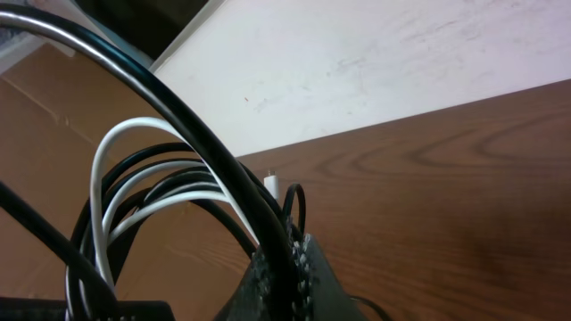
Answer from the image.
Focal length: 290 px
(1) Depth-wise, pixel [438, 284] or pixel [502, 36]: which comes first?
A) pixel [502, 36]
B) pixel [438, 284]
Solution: B
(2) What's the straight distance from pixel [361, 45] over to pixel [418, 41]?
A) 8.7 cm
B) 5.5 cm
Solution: A
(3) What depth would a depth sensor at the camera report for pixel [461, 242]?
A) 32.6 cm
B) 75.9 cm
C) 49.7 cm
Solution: A
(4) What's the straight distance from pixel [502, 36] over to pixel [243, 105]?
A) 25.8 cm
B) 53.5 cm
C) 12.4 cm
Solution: B
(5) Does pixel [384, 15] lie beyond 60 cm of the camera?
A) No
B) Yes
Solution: A
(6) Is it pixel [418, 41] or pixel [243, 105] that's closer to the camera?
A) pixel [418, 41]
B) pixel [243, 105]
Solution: A
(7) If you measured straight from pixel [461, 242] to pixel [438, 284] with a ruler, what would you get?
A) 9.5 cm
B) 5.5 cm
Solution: B
